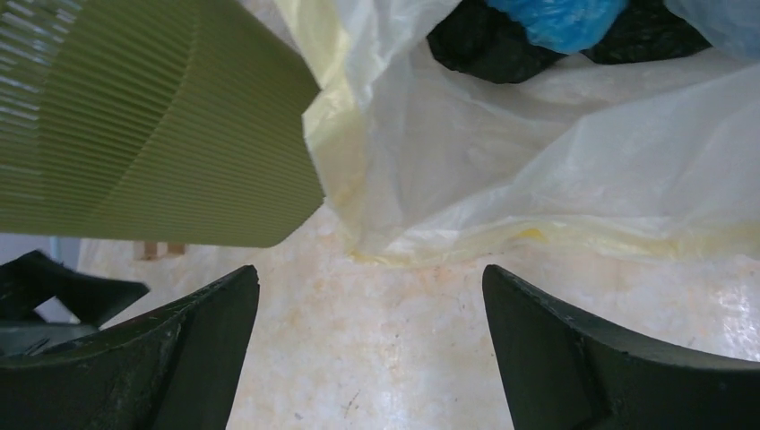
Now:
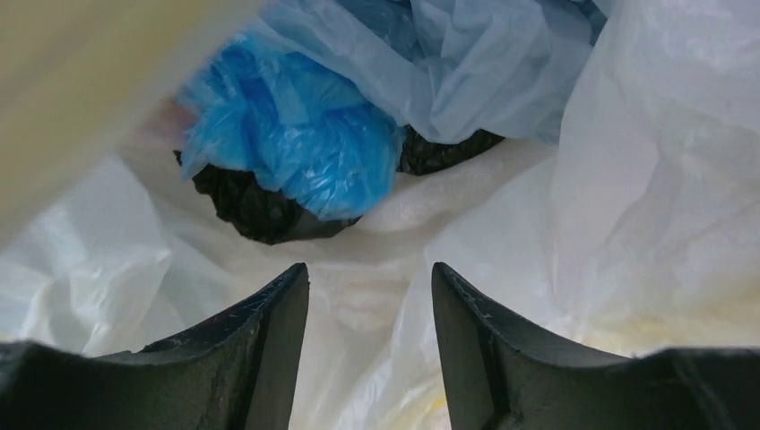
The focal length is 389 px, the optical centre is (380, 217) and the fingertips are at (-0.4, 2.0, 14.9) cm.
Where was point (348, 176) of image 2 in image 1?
[579, 12]
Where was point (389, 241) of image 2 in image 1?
[542, 107]
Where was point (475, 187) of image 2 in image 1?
[642, 87]
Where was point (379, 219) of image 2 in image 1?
[541, 87]
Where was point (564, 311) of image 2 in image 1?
[666, 213]
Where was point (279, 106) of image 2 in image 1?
out of view
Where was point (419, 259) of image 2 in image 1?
[570, 126]
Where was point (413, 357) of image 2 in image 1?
[522, 196]
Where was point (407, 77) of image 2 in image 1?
out of view
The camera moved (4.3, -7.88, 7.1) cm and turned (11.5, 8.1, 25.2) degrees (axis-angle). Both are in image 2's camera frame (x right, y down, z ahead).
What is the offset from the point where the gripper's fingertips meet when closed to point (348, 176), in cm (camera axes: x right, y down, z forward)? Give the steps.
Same point in image 1: (579, 12)
Lens distortion: small
Without the rotation = (579, 12) rotated by (-11.5, -8.1, -25.2) degrees = (426, 64)
Parallax in y = 64 - 176 = -112 px
Pixels from centre = 64 - 217 = -153 px
Depth = (focal length × move down - pixels from centre × move ahead) / parallax = (389 × (-7.88) - (-153) × 7.1) / (-112) = (-3065.32 - (-1086.3)) / (-112) = -1979.02 / (-112) = 17.7 cm
Right of the camera = (x - centre x) × depth / focal length = (348 - 380) × 17.7 / 389 = -1.5 cm
Down from the camera = (y - centre y) × depth / focal length = (176 - 217) × 17.7 / 389 = -1.9 cm
Offset = (right, down, depth) - fingertips = (-1.5, -1.9, 17.7) - (-0.4, 2.0, 14.9) = (-1.1, -3.9, 2.8) cm
Between the fingers? no
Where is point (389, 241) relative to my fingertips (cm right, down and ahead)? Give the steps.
Same point in image 1: (542, 107)
Lens distortion: small
Without the rotation = (542, 107) rotated by (-11.5, -8.1, -25.2) degrees = (436, 147)
Parallax in y = 147 - 241 = -94 px
Pixels from centre = 147 - 217 = -70 px
Depth = (focal length × move down - pixels from centre × move ahead) / parallax = (389 × (-7.88) - (-70) × 7.1) / (-94) = (-3065.32 - (-497)) / (-94) = -2568.32 / (-94) = 27.3 cm
Right of the camera = (x - centre x) × depth / focal length = (389 - 380) × 27.3 / 389 = 0.6 cm
Down from the camera = (y - centre y) × depth / focal length = (241 - 217) × 27.3 / 389 = 1.7 cm
Offset = (right, down, depth) - fingertips = (0.6, 1.7, 27.3) - (-0.4, 2.0, 14.9) = (1.0, -0.3, 12.4) cm
Between the fingers? no
